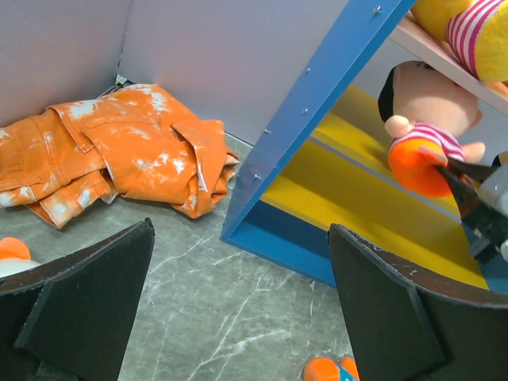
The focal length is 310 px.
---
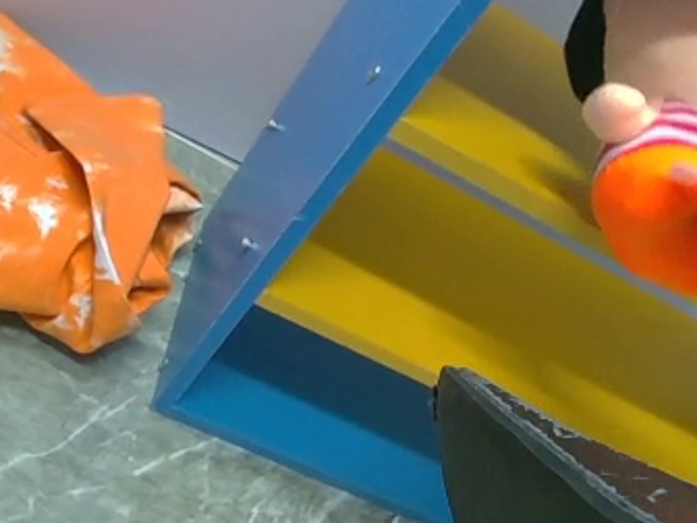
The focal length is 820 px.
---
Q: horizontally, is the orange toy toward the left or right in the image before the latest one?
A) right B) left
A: A) right
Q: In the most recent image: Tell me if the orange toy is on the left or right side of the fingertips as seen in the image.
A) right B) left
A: A) right
